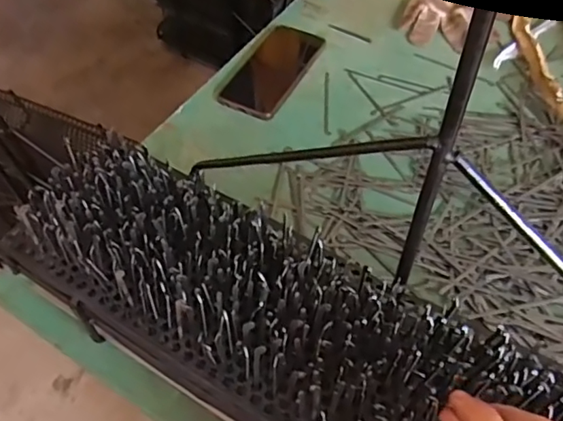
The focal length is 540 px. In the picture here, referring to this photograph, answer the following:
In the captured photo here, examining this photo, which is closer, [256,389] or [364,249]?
[256,389]

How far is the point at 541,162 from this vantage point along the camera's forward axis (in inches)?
23.68

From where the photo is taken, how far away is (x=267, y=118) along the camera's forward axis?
661 mm

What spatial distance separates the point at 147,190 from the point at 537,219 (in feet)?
1.270

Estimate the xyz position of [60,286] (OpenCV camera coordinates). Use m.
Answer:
(-0.177, 0.061, 0.434)

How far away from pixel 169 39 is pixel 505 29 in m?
1.163

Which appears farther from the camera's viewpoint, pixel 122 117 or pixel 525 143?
pixel 122 117

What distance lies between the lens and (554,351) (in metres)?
0.471

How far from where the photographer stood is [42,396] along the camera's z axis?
1.077 metres

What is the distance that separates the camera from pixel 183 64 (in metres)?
1.668

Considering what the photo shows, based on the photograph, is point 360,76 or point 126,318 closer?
point 126,318

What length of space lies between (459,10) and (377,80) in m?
0.176

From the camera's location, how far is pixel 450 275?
516mm

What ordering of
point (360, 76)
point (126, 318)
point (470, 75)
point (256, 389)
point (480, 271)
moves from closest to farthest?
point (470, 75) → point (256, 389) → point (126, 318) → point (480, 271) → point (360, 76)

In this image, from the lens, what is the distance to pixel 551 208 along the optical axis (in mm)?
558

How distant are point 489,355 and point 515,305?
179 mm

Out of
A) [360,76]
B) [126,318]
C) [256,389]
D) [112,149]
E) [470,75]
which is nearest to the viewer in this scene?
[470,75]

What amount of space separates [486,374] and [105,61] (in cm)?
163.3

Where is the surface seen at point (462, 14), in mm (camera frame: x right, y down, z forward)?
(248, -270, 749)

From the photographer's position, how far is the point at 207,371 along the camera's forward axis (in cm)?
39.4

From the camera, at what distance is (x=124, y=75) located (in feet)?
5.463

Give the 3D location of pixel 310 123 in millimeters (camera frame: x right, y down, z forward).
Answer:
(35, -105, 657)

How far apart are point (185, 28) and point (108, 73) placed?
0.917 feet
